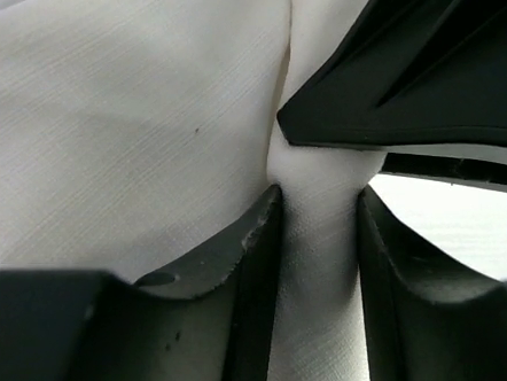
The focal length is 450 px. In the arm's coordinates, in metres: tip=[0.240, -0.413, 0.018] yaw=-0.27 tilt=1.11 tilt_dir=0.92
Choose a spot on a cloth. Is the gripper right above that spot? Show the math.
Cloth: pixel (115, 98)
Going straight down, the gripper lands at: (314, 193)
Gap right in the picture ≈ -0.061 m
Gap up in the picture ≈ 0.027 m
Picture right, in the arm's axes = (cos(yaw), sin(yaw)) = (cos(-0.27), sin(-0.27)) = (0.964, -0.267)
Picture up, in the arm's axes = (-sin(yaw), cos(yaw)) = (0.267, 0.964)
Move = gap right × picture right + gap up × picture up = -0.061 × (0.964, -0.267) + 0.027 × (0.267, 0.964) = (-0.052, 0.042) m
Target = tip + move = (0.240, -0.413) + (-0.052, 0.042) = (0.188, -0.371) m
Length of the move = √((-0.052)² + 0.042²) = 0.067 m
Lined up (within 0.02 m)? 0.067 ≥ 0.02, so no
